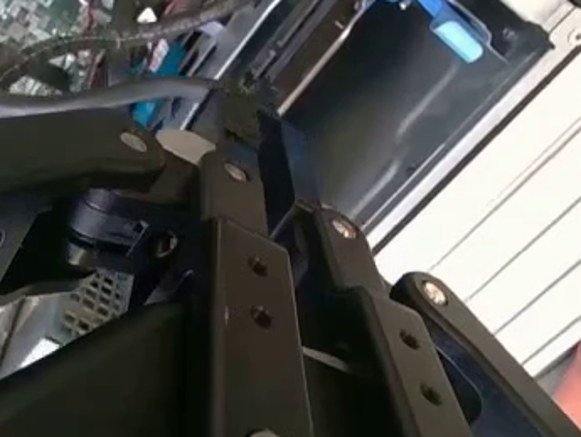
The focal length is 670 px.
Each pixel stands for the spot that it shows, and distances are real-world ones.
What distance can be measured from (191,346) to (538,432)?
0.173ft

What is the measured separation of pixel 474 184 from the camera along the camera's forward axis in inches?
16.41

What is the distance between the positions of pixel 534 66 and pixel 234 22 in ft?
0.32

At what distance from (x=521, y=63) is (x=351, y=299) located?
0.13 m

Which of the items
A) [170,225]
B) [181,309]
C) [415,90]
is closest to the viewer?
[181,309]

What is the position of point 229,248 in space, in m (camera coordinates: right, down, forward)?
(-0.009, 0.004, 0.093)

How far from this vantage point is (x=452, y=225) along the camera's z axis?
0.43 meters

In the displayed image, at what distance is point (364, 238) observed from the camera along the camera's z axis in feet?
0.42

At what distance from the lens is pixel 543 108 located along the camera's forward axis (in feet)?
1.29

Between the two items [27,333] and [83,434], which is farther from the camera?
[27,333]

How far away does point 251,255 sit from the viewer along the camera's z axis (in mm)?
94

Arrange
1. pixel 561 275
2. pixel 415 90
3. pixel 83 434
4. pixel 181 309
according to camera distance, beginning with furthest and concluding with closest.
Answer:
pixel 561 275 → pixel 415 90 → pixel 181 309 → pixel 83 434

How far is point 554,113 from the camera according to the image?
397 millimetres

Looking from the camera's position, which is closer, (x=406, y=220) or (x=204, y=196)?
(x=204, y=196)

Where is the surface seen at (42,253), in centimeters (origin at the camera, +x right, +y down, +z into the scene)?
(-3.9, 0.6, 10.2)

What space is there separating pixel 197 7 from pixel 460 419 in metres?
0.18

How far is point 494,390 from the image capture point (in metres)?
0.11

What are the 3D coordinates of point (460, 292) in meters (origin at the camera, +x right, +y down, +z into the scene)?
(0.112, 0.048, 0.461)

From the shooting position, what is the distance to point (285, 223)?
131 mm

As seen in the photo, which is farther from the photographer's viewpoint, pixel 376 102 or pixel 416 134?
pixel 376 102

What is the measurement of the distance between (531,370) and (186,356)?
0.48 meters

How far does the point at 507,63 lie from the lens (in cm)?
20.6

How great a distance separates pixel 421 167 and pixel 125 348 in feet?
0.52
